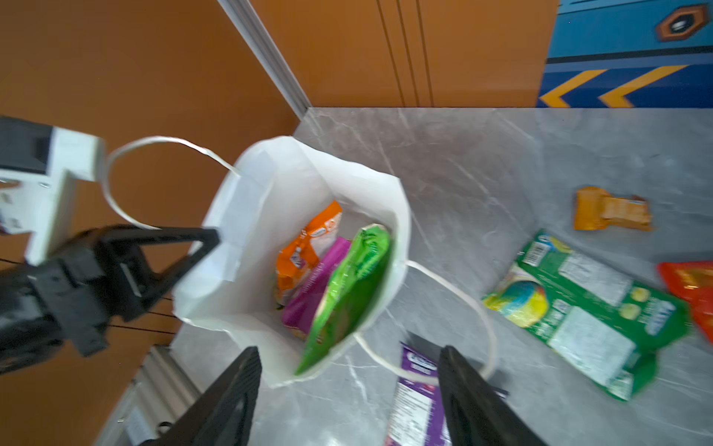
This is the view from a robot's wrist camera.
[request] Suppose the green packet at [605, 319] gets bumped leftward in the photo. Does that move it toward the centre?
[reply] yes
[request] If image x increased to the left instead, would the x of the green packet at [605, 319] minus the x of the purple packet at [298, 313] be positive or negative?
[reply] negative
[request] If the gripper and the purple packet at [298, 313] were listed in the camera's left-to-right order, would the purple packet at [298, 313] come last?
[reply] no
